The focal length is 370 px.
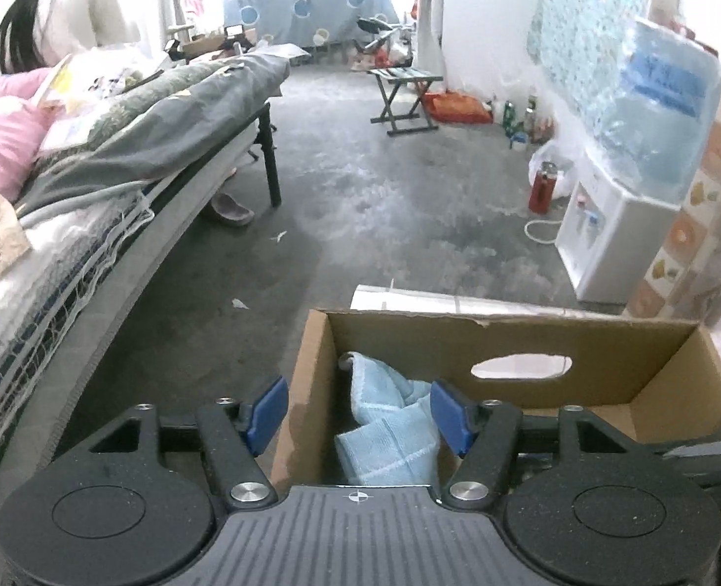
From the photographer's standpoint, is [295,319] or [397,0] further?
[397,0]

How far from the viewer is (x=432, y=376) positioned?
244 mm

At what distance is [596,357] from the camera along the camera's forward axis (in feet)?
0.721

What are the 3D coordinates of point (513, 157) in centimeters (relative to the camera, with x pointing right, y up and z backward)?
(70.0, 62.2, -151.4)

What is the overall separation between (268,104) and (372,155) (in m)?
0.600

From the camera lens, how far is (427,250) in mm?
1048

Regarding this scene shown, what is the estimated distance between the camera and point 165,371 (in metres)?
0.762

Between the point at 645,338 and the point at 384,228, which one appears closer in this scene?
the point at 645,338

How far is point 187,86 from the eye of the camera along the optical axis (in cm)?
59.0

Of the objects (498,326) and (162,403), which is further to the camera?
(162,403)

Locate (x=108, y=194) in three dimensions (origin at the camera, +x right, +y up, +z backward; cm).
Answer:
(-32.3, 12.8, -38.6)

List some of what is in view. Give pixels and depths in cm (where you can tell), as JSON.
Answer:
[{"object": "folding stool", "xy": [402, 96]}, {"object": "red bottle", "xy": [541, 189], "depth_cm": 112.4}, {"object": "white water dispenser", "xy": [611, 229]}, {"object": "bed", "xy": [111, 180], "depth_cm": 39.5}, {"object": "cardboard box", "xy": [516, 337], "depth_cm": 21.5}, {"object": "light blue towel", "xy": [388, 426], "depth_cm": 19.6}]

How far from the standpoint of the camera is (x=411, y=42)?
228.6 cm

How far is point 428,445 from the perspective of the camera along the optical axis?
199mm

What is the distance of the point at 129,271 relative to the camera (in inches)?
21.65

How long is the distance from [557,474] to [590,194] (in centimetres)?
95.8

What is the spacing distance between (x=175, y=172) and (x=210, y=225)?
678 millimetres

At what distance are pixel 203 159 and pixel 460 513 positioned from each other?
2.707 feet
